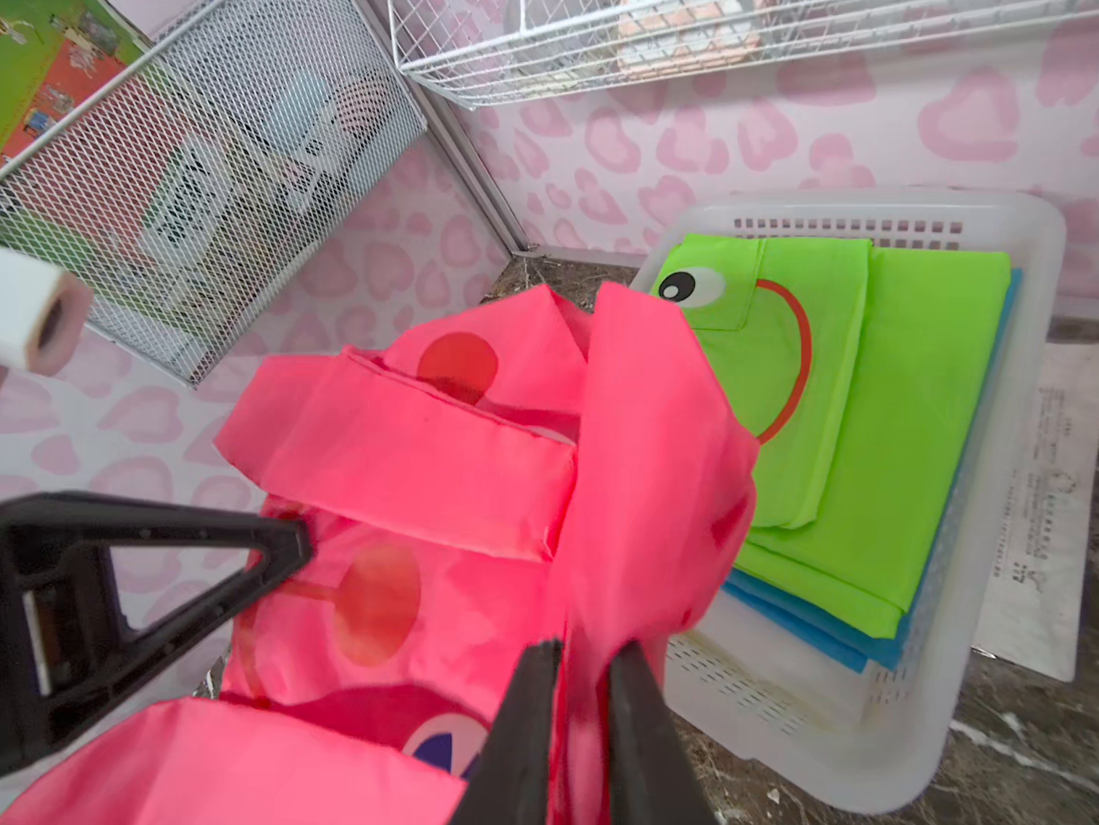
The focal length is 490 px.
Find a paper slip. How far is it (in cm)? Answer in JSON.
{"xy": [1031, 609], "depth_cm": 27.6}
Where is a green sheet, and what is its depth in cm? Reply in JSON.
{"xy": [847, 561], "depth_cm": 23.6}
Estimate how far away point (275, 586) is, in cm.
16.7
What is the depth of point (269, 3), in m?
0.422
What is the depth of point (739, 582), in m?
0.270
